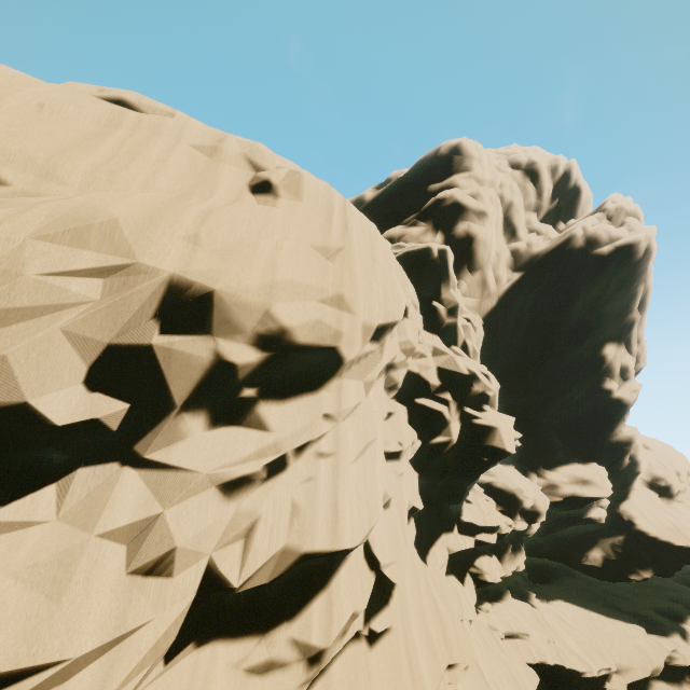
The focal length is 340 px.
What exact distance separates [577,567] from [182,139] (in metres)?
40.8

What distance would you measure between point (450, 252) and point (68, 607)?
53.5ft

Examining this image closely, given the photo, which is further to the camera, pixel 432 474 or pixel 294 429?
pixel 432 474

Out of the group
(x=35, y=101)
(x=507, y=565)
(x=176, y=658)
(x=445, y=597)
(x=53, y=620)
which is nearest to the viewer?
(x=53, y=620)

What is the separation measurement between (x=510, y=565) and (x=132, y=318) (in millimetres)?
25607

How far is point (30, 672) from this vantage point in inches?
144

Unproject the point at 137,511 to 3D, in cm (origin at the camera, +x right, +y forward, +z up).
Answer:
(-288, 479, -231)

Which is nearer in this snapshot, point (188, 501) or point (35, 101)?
point (188, 501)

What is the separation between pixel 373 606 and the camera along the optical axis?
28.2 ft

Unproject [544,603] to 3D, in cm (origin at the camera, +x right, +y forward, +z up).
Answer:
(1556, 2684, -2009)

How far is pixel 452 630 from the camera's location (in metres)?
11.1

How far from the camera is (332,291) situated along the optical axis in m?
6.94

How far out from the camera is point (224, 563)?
5.18 m

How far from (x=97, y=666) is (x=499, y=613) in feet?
77.1

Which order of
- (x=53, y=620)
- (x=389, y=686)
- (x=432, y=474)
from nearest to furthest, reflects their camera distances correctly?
(x=53, y=620), (x=389, y=686), (x=432, y=474)

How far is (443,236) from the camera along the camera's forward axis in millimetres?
22297

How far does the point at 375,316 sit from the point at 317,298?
5.27 feet

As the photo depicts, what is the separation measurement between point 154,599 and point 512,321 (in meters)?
27.5

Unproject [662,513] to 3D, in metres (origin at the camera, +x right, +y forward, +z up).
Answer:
(27.64, 30.03, -14.69)

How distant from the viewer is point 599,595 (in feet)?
99.2

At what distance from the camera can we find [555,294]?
26.6 metres

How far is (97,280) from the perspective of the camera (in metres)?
4.96

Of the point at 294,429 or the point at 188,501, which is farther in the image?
the point at 294,429
